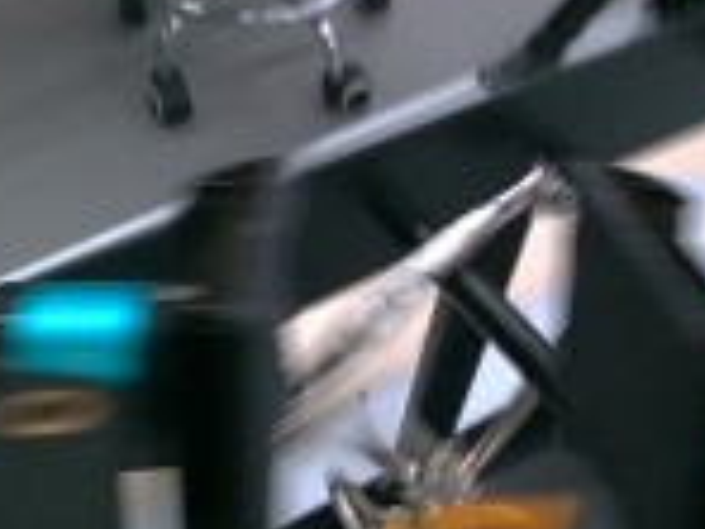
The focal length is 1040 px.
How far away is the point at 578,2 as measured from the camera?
1370 millimetres

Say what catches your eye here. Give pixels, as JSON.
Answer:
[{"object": "metal key", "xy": [402, 302]}]

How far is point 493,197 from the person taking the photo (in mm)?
146

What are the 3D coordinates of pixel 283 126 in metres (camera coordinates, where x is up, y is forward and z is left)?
(0.177, 1.308, 0.089)

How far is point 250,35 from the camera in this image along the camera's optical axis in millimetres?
1415

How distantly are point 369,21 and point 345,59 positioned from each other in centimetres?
10.5

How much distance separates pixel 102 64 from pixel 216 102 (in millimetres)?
171

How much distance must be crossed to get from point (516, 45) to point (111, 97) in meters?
0.56

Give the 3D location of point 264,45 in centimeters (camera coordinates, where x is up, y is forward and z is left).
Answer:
(30.1, 140.2, 12.2)

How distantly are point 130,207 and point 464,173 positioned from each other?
3.642ft

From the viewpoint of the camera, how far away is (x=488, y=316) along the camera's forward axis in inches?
4.19

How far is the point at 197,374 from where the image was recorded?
79 millimetres

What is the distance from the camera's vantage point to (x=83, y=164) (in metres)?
1.25

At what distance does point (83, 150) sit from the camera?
126.3 cm

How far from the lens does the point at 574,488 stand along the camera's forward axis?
309 mm

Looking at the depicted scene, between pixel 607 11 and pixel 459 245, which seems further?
pixel 607 11

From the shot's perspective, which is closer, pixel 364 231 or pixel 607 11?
pixel 364 231
